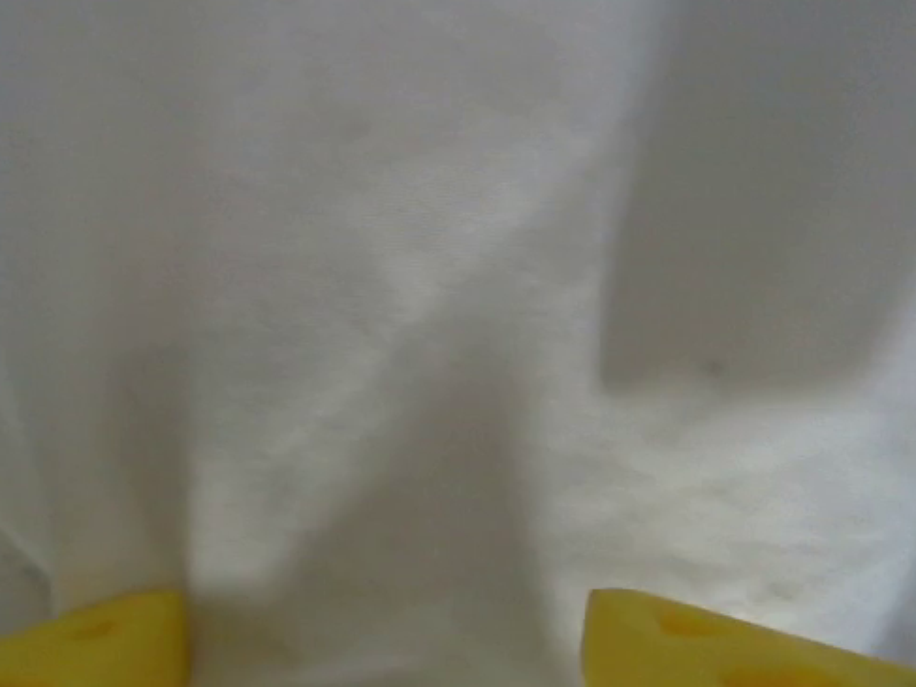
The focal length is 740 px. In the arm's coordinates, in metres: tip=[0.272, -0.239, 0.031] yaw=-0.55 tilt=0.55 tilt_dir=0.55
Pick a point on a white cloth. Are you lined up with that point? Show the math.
White cloth: at (409, 369)
Spot straight below the gripper: (364, 605)
Offset right in the picture ≈ 0.007 m
Offset up in the picture ≈ 0.033 m
Picture right, in the arm's axes = (cos(yaw), sin(yaw)) = (cos(-0.55), sin(-0.55)) = (0.853, -0.523)
Picture up, in the arm's axes = (-sin(yaw), cos(yaw)) = (0.523, 0.853)
Move = offset right × picture right + offset up × picture up = 0.007 × (0.853, -0.523) + 0.033 × (0.523, 0.853) = (0.023, 0.024) m
New position = tip + move = (0.272, -0.239) + (0.023, 0.024) = (0.295, -0.215) m
Distance to move = √(0.023² + 0.024²) = 0.033 m
Lined up (within 0.02 m)? 0.033 ≥ 0.02, so no
